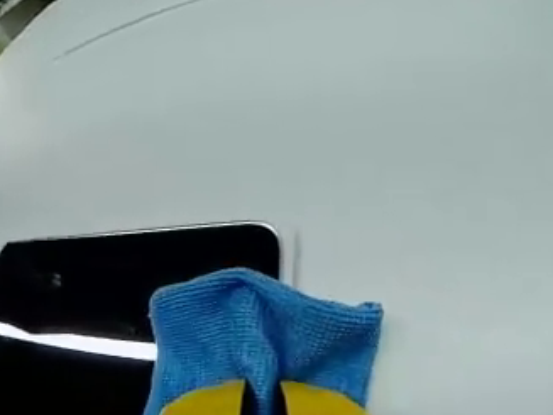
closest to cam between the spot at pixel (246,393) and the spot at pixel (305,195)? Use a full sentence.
Of the spot at pixel (246,393) and the spot at pixel (305,195), the shallower in depth is the spot at pixel (246,393).
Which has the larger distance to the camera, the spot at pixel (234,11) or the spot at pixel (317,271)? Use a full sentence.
Of the spot at pixel (234,11) and the spot at pixel (317,271), the more remote from the camera is the spot at pixel (234,11).
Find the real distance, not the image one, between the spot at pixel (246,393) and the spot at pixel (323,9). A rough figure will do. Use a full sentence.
The direct distance between the spot at pixel (246,393) and the spot at pixel (323,9) works out to 0.30 meters.
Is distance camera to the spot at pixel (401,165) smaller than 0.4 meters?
Yes.
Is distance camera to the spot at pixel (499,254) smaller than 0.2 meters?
Yes.
